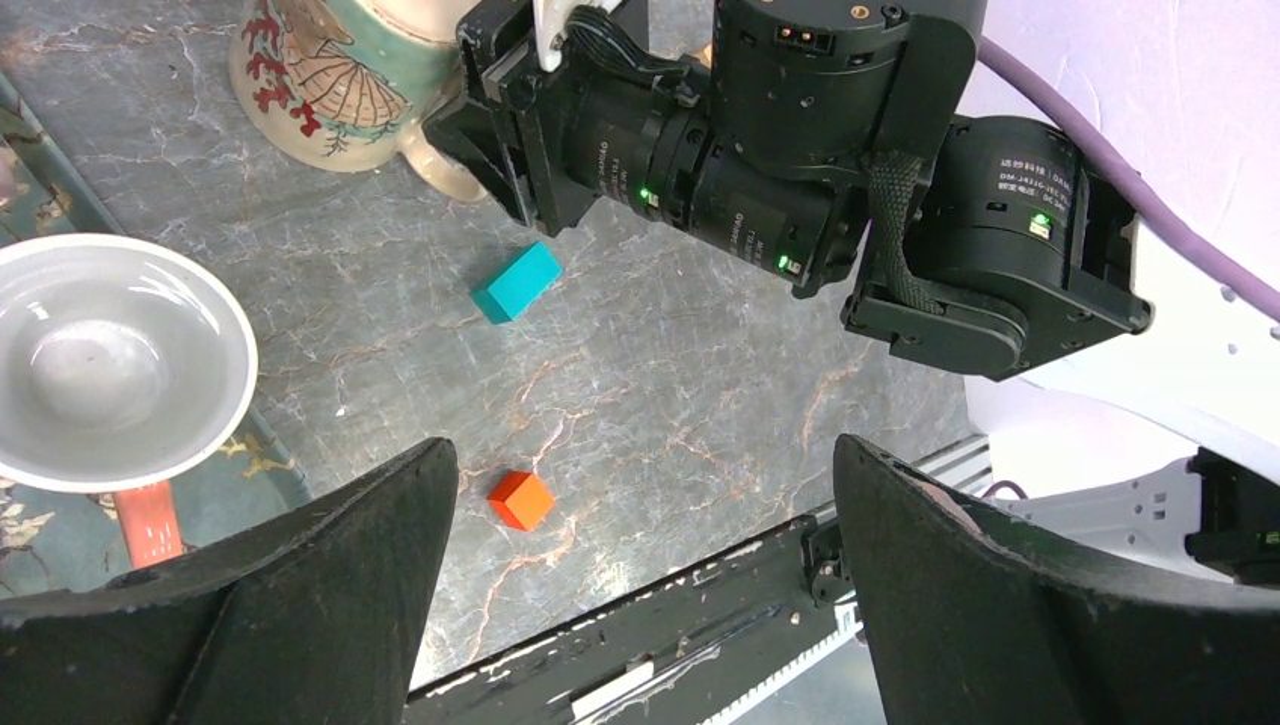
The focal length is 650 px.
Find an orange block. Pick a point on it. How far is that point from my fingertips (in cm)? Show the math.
Where the fingertips would meet: at (641, 446), depth ≈ 14.9 cm
Orange block: at (521, 499), depth ≈ 38.5 cm
Forward = object depth - fingertip depth = 38.5 - 14.9 = 23.6 cm
Right of the fingertips ≈ -7.4 cm
Down from the fingertips ≈ 6.1 cm
Total distance = √(forward² + right² + down²) = √(23.6² + (-7.4)² + 6.1²) = 25.5 cm
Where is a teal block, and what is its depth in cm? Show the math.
Position in the image: (504, 298)
Edges: (485, 312), (551, 257)
Size in pixels = √((551 - 485)² + (312 - 257)²) = 86 px
Physical size ≈ 5.3 cm
Distance = focal length · physical size / size in pixels = 650 · 5.3 / 86 = 40.1 cm
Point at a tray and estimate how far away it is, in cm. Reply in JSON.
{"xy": [59, 529], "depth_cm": 26.8}
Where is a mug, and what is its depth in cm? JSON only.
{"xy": [344, 64], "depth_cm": 26.3}
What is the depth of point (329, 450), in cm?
34.1
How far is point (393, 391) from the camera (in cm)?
36.5
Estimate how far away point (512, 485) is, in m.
0.390
